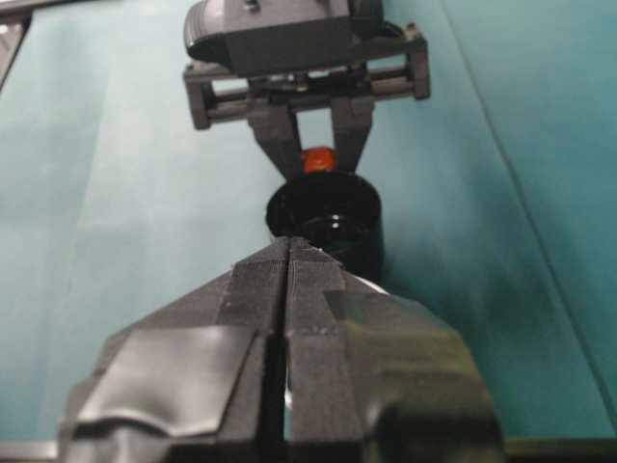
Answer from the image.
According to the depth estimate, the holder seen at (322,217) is 16.1 in from the camera.
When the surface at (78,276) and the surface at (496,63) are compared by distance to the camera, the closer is the surface at (78,276).
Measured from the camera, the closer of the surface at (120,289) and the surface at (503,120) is the surface at (120,289).
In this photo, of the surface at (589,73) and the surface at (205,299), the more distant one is the surface at (589,73).
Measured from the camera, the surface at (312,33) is 10.7 in away.
